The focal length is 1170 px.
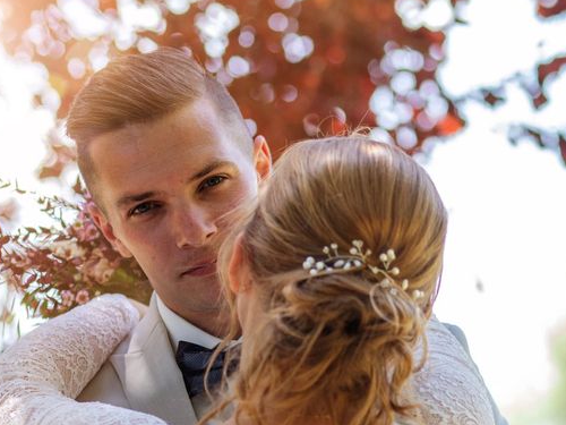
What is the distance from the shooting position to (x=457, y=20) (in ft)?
16.1

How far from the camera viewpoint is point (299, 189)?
2.56 meters

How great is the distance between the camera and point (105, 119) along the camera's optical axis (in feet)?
11.8

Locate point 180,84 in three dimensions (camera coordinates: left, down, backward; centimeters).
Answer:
(32, -40, -365)

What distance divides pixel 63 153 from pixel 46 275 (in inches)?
34.5

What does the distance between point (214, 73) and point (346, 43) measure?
551 millimetres

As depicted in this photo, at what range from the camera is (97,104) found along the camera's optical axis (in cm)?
363

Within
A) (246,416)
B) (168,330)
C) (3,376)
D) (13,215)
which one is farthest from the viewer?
(13,215)

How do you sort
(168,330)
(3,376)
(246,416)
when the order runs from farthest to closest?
(168,330)
(3,376)
(246,416)

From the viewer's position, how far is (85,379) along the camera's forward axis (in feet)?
10.6

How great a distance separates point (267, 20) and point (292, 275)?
2.47m

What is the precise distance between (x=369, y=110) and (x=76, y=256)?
144cm

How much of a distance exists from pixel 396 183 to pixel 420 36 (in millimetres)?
2426

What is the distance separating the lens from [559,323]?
28412 millimetres

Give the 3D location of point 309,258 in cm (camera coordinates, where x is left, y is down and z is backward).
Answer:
(-6, 10, -247)

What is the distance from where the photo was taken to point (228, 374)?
3293mm

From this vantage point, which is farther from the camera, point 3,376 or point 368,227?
point 3,376

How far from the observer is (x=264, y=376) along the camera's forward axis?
96.4 inches

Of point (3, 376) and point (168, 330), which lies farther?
point (168, 330)

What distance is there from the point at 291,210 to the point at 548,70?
8.71 ft

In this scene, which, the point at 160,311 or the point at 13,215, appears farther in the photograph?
the point at 13,215

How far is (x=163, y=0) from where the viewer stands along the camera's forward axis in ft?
15.9

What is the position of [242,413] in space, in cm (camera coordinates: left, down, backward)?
(9, 43, -251)
